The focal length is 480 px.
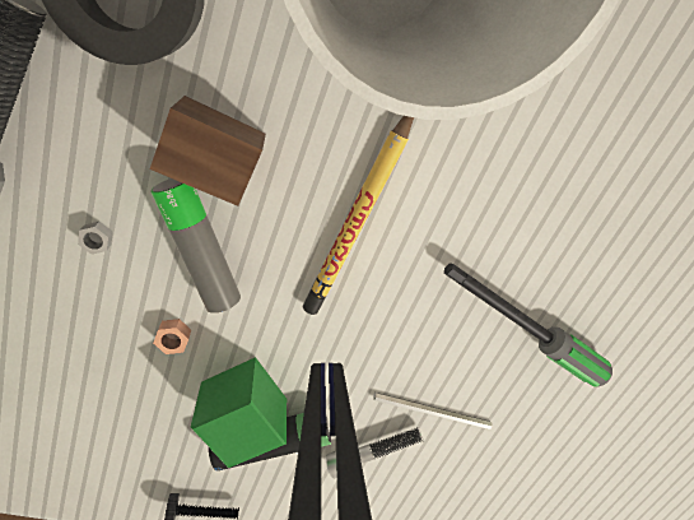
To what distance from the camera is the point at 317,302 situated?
0.248m

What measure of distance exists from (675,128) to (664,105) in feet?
0.046

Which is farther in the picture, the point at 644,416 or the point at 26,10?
the point at 644,416

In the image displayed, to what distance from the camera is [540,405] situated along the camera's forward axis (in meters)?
0.311

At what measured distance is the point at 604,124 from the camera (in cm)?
22.9

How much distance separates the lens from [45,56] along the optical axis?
0.629ft

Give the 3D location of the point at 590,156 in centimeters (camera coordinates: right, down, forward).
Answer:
(11.6, -5.0, 23.5)

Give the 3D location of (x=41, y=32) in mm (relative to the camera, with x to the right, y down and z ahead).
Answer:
(-120, -89, 188)

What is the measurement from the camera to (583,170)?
0.782ft

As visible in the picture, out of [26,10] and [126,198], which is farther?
[126,198]

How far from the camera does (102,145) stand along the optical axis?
0.689ft

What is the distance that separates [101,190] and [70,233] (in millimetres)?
28

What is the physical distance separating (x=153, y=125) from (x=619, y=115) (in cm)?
21.0

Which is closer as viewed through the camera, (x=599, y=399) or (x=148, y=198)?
(x=148, y=198)

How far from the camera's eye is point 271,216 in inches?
9.18

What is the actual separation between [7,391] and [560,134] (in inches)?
12.62

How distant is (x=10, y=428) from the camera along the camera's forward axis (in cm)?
27.8
